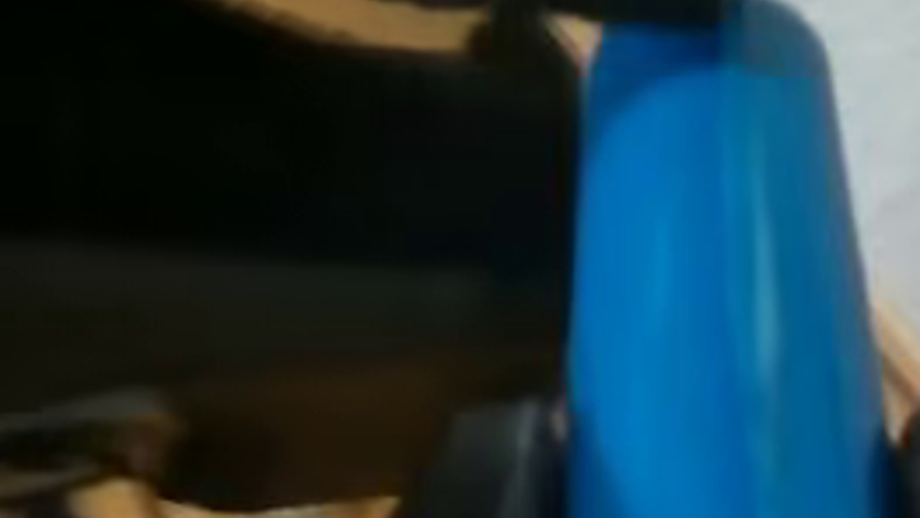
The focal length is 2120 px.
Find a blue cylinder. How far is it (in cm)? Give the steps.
Position in the image: (729, 449)
Opposite edges: (571, 376), (875, 367)
Span in the image = √((875 − 571)² + (376 − 367)²) = 304 px
Real span ≈ 1.5 cm
Distance from the camera = focal length × real span ÷ span in the image = 2120 × 1.5 ÷ 304 = 10.5 cm
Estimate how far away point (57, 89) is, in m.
0.164
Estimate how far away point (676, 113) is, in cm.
12.5
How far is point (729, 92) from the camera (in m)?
0.126
